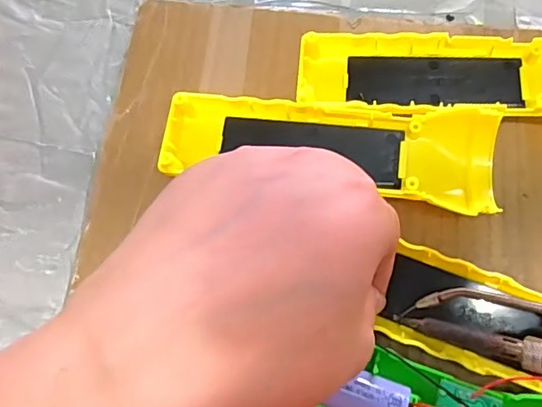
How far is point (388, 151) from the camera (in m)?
0.249
